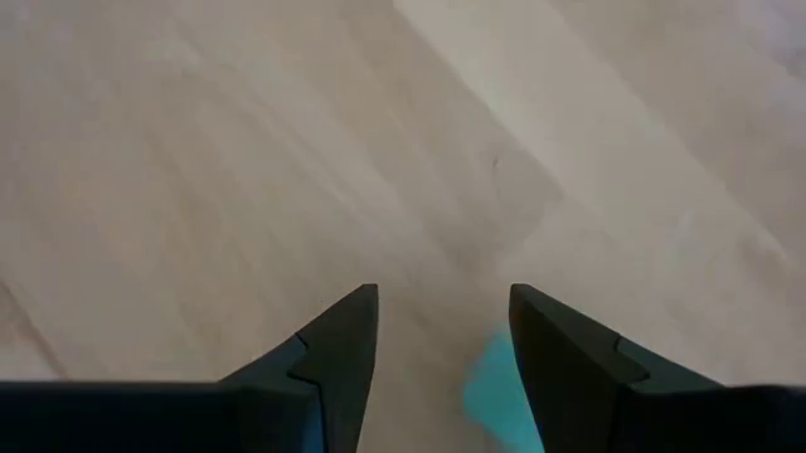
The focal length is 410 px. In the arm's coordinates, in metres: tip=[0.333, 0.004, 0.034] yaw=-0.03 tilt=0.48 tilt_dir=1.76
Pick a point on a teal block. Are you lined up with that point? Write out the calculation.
Teal block: at (498, 385)
Spot straight below the gripper: (446, 291)
Error right in the image ≈ 0.018 m
Error up in the image ≈ -0.033 m
Image right, in the arm's axes = (cos(yaw), sin(yaw)) = (cos(-0.03), sin(-0.03)) = (1.000, -0.030)
Image up, in the arm's axes = (-sin(yaw), cos(yaw)) = (0.030, 1.000)
Move = error right * image right + error up * image up = 0.018 * (1.000, -0.030) + (-0.033) * (0.030, 1.000) = (0.017, -0.034) m
New position = tip + move = (0.333, 0.004) + (0.017, -0.034) = (0.350, -0.030) m
Length of the move = sqrt(0.017^2 + (-0.034)^2) = 0.038 m
Lined up (within 0.02 m)? 0.038 >= 0.02, so no
